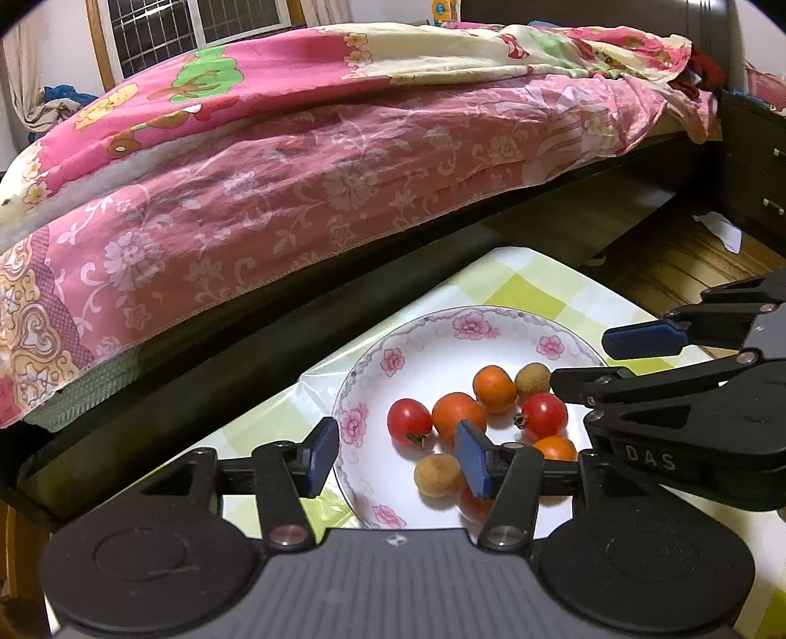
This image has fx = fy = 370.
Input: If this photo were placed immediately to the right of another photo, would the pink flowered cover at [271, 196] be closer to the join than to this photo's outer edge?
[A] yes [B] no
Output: A
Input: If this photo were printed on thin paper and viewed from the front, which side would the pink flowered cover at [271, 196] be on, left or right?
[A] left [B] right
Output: A
